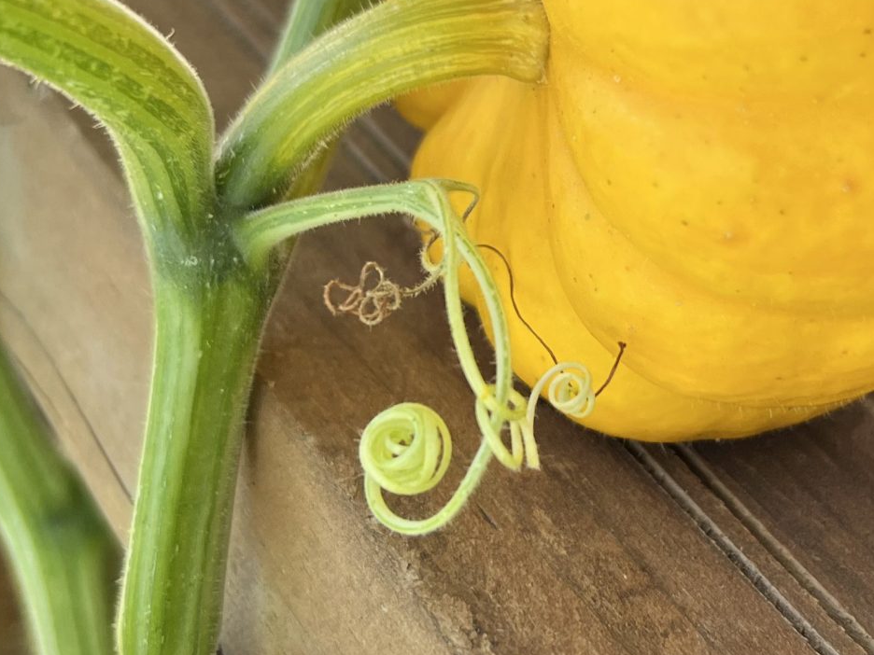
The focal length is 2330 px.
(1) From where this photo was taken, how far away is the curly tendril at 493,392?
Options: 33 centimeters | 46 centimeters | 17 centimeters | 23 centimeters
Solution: 33 centimeters
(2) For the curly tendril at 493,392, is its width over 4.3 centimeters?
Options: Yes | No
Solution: No
